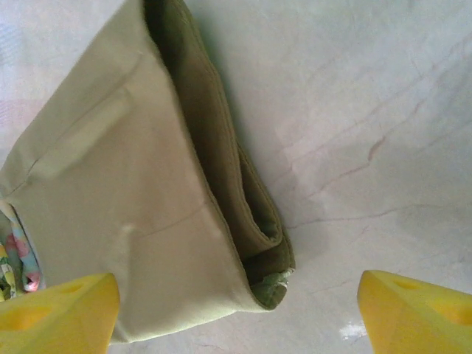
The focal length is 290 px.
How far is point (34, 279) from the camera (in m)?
0.419
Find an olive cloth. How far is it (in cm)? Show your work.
Pixel: (130, 181)
Endpoints: (78, 62), (192, 325)
Apparent size = √((192 − 78)² + (325 − 62)²) = 287 px
Real size ≈ 17.7 cm
Depth = focal length × real size / apparent size = 290 × 17.7 / 287 = 17.9 cm
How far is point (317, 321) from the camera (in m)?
0.146
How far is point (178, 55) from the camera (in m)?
0.143
